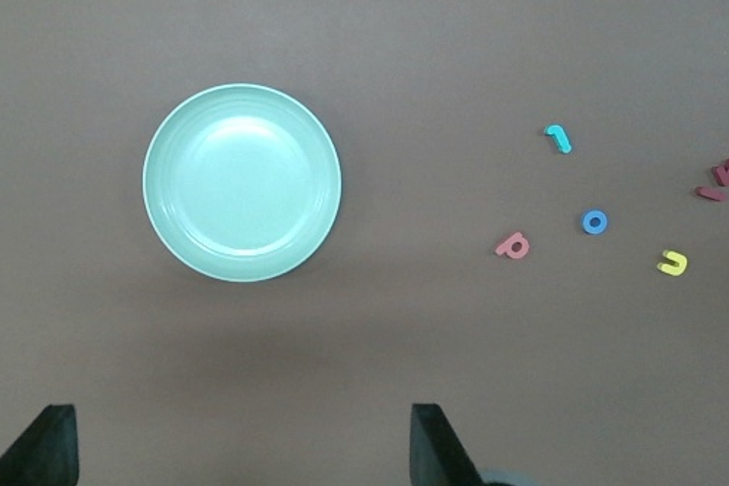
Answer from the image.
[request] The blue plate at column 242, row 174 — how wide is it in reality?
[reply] 19.6 centimetres
